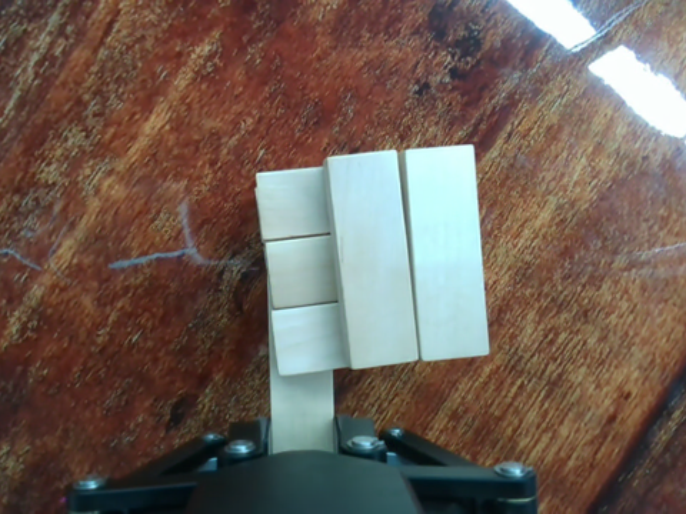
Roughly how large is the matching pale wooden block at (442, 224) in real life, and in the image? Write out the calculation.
Actual size ~ 7.4 cm
Edge pixels: (436, 149), (455, 358)
Size in pixels = sqrt((455 - 436)**2 + (358 - 149)**2) = 210 px
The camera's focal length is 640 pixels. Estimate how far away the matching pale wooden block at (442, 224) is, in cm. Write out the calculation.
Distance = focal length * actual size / size in pixels = 640 * 7.4 / 210 = 22.6 cm
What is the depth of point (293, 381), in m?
0.248
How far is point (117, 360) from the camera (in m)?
0.324
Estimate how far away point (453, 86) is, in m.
0.334
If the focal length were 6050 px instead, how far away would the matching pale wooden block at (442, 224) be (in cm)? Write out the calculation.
Distance = focal length * actual size / size in pixels = 6050 * 7.4 / 210 = 213.2 cm
